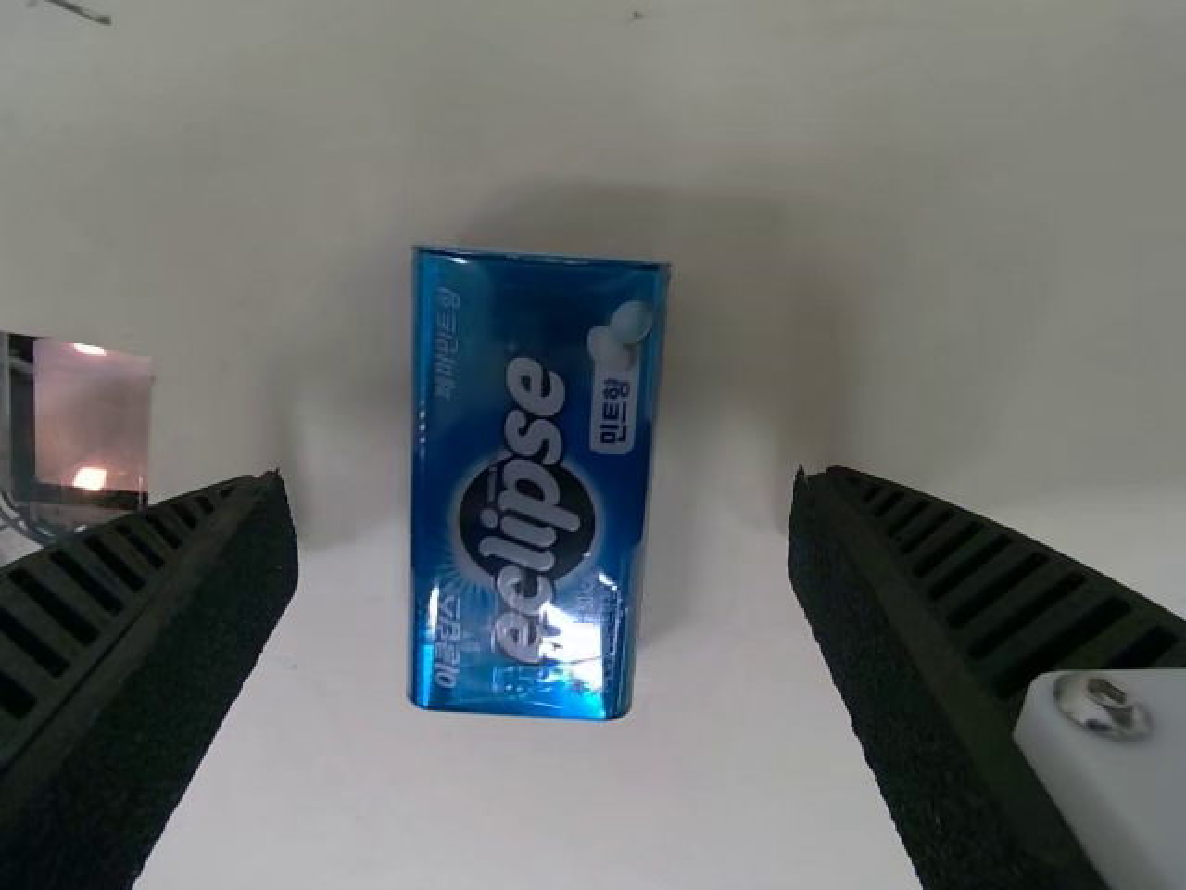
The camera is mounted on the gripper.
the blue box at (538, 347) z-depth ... 10.6 cm
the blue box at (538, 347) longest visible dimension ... 7.3 cm
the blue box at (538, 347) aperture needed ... 3.5 cm
